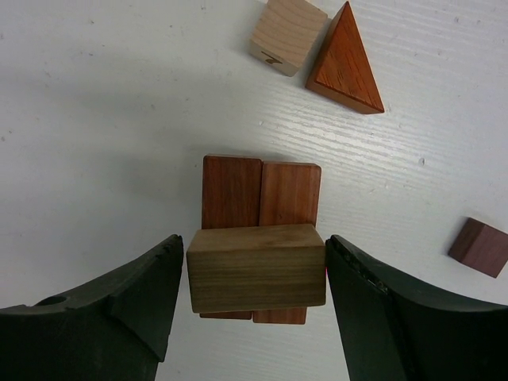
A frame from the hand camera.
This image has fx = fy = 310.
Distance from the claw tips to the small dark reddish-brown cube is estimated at sixteen centimetres.
